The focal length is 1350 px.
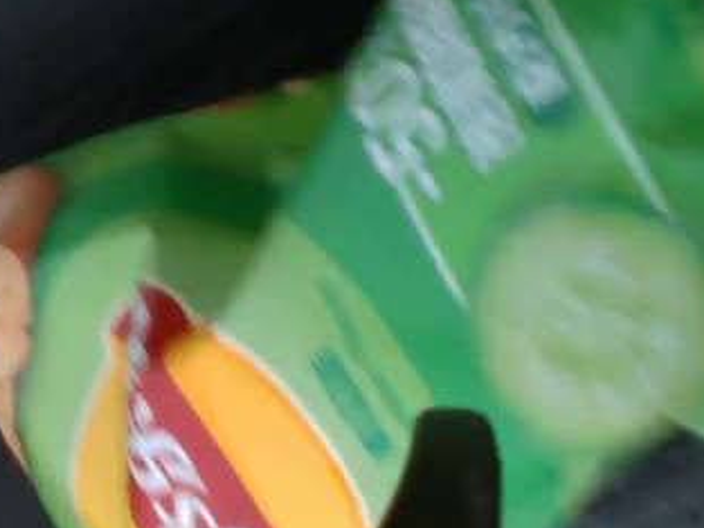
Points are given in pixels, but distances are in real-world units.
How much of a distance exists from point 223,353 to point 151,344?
0.01 meters

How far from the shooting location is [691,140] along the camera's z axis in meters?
0.16

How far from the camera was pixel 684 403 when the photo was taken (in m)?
0.17

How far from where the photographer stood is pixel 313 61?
0.838ft

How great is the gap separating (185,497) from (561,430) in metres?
0.06

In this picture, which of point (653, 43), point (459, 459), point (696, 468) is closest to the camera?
point (459, 459)

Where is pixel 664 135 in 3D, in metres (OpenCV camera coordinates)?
(0.038, -0.016, 0.163)

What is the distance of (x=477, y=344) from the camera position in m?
0.17

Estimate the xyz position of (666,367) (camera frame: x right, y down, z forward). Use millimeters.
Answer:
(38, 13, 165)

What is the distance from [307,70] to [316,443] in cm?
9.3

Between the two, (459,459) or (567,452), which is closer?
(459,459)

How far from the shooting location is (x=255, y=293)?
18.6cm

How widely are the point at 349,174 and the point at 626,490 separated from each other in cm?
10.8

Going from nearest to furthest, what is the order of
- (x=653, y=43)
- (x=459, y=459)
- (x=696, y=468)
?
(x=459, y=459), (x=653, y=43), (x=696, y=468)

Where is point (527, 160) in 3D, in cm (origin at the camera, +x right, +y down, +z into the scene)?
(2.2, -1.3, 16.8)

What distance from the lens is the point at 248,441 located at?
0.624 feet

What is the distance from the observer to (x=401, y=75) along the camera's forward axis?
174 mm

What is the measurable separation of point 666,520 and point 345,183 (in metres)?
0.11

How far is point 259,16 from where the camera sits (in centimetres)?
25.7

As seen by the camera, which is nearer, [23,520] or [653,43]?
[653,43]

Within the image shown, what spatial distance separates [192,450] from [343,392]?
0.03 meters

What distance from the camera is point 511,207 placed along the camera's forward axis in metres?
0.17

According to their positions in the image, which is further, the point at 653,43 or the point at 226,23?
the point at 226,23
